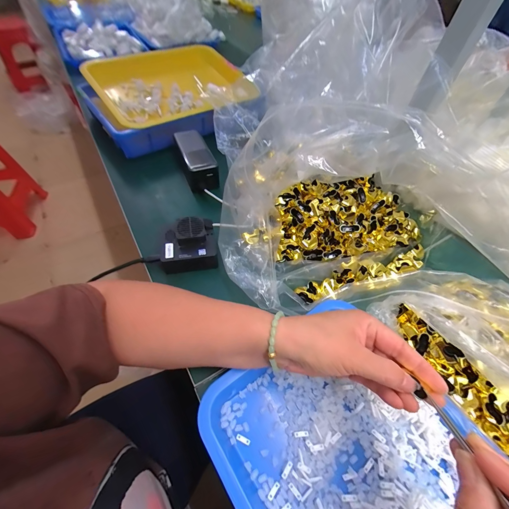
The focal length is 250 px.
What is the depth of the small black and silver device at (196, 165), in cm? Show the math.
Edges: (189, 130), (208, 190)
Actual size: about 12.1 cm
Size in the image = sqrt((208 - 189)^2 + (190 - 130)^2) = 63 px
Distance from the camera = focal length * actual size / size in the image = 250 * 12.1 / 63 = 48.0 cm
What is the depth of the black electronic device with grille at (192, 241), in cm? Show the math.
Edges: (161, 245), (217, 245)
Actual size: about 8.1 cm
Size in the image = 217 - 161 = 56 px
Distance from the camera = focal length * actual size / size in the image = 250 * 8.1 / 56 = 36.2 cm
